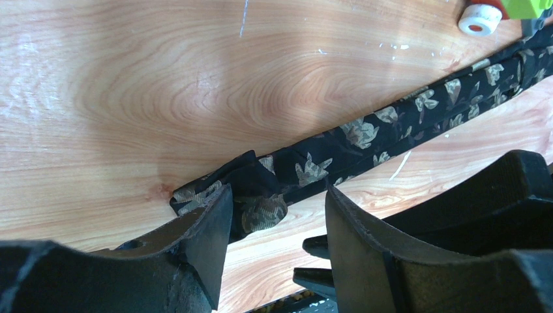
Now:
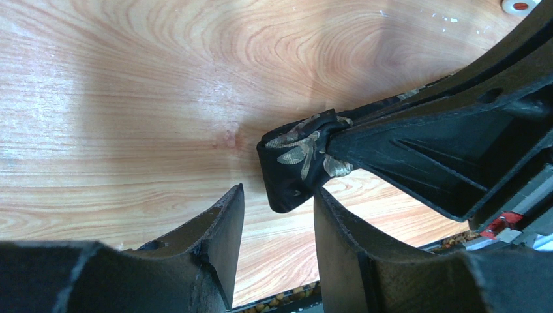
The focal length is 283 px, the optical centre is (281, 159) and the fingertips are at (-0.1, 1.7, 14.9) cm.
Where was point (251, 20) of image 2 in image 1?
[173, 80]
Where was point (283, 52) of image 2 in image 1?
[213, 104]
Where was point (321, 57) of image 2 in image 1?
[255, 103]
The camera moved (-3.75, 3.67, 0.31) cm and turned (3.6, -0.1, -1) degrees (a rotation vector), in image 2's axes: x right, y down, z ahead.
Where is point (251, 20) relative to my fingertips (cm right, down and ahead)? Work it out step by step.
In image 1: (173, 80)
Lens distortion: small
Corrected for the turn = (173, 80) rotated by (-3.6, 0.1, 1) degrees = (176, 97)
Disparity in y = 97 - 20 = 77 px
Pixels from centre = 97 - 159 = -62 px
Depth = (focal length * move down - pixels from centre * move ahead) / disparity = (283 * 3.67 - (-62) * 0.31) / 77 = (1038.61 - (-19.22)) / 77 = 1057.83 / 77 = 13.7 cm
Right of the camera = (x - centre x) * depth / focal length = (251 - 281) * 13.7 / 283 = -1.5 cm
Down from the camera = (y - centre y) * depth / focal length = (20 - 159) * 13.7 / 283 = -6.7 cm
Offset = (right, down, depth) - fingertips = (-1.5, -6.7, 13.7) - (-0.1, 1.7, 14.9) = (-1.4, -8.4, -1.2) cm
If I closed now, would that point be between the fingertips? no
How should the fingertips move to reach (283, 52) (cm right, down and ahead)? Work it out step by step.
In image 1: (213, 104)
Lens distortion: small
Corrected for the turn = (213, 104) rotated by (-3.6, 0.1, 1) degrees = (215, 121)
Disparity in y = 121 - 52 = 69 px
Pixels from centre = 121 - 159 = -38 px
Depth = (focal length * move down - pixels from centre * move ahead) / disparity = (283 * 3.67 - (-38) * 0.31) / 69 = (1038.61 - (-11.78)) / 69 = 1050.39 / 69 = 15.2 cm
Right of the camera = (x - centre x) * depth / focal length = (283 - 281) * 15.2 / 283 = 0.1 cm
Down from the camera = (y - centre y) * depth / focal length = (52 - 159) * 15.2 / 283 = -5.7 cm
Offset = (right, down, depth) - fingertips = (0.1, -5.7, 15.2) - (-0.1, 1.7, 14.9) = (0.2, -7.4, 0.3) cm
If I closed now, would that point be between the fingertips? no
